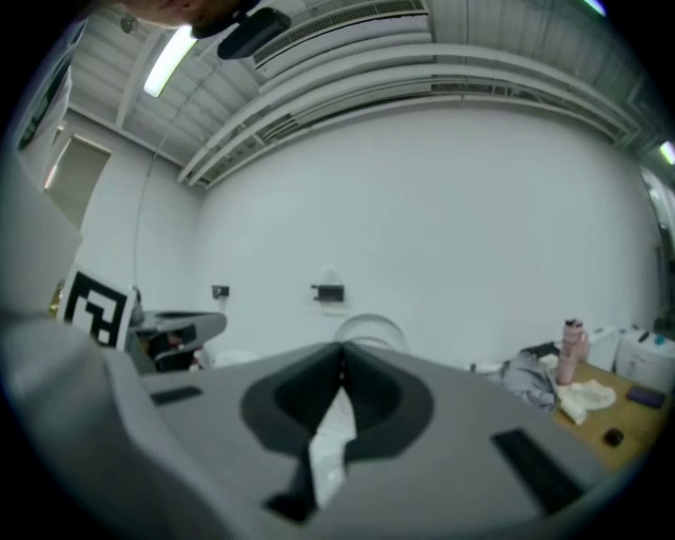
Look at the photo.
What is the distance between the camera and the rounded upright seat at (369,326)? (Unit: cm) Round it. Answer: 67 centimetres
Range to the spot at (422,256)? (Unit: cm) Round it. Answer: 79 centimetres
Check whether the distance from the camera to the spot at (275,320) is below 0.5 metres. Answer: no
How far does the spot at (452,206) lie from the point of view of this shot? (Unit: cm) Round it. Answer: 76 centimetres
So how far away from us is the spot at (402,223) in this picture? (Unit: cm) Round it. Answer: 86 centimetres
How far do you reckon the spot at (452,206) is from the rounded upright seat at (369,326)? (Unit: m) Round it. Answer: 0.80 metres
